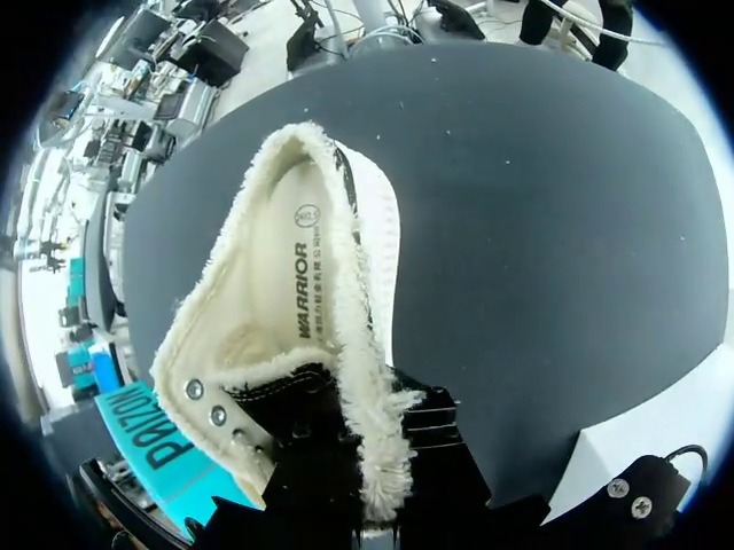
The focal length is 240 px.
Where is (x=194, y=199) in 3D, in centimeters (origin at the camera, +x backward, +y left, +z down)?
(-22.4, 21.7, -9.9)

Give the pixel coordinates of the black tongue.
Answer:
[311, 425]

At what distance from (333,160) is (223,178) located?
0.19m

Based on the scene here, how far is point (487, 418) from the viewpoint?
0.15m

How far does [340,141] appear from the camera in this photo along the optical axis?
169 millimetres

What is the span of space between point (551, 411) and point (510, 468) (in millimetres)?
67

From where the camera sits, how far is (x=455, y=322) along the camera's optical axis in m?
0.15

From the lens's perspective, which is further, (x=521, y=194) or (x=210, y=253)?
(x=210, y=253)

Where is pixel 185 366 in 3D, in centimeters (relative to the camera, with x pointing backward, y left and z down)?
(-7.1, 7.5, 3.4)

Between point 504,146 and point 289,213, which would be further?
point 504,146

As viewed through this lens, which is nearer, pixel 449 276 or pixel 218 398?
pixel 218 398

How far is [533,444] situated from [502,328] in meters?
0.12

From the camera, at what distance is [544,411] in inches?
5.35

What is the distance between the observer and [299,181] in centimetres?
10.5

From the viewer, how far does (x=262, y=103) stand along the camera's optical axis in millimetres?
191

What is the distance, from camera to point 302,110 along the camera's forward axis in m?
0.18

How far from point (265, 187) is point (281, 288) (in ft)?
0.16

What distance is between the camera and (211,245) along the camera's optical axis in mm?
214
